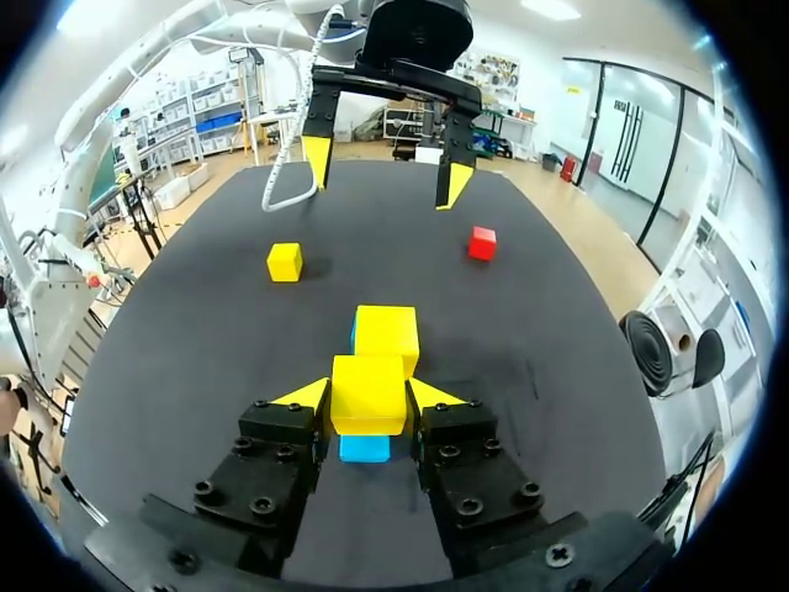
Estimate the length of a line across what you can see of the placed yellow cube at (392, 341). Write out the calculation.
Real size ≈ 3.0 cm
Endpoints: (354, 340), (418, 342)
Apparent size = √((418 - 354)² + (342 - 340)²) = 64 px
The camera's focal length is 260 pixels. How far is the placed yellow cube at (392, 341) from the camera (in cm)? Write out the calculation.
Depth = focal length × real size / apparent size = 260 × 3.0 / 64 = 12.2 cm
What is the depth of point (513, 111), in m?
3.205
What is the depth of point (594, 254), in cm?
171.7
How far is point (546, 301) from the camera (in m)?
0.262
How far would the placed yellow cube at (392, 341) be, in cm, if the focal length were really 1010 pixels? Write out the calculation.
Depth = focal length × real size / apparent size = 1010 × 3.0 / 64 = 47.3 cm
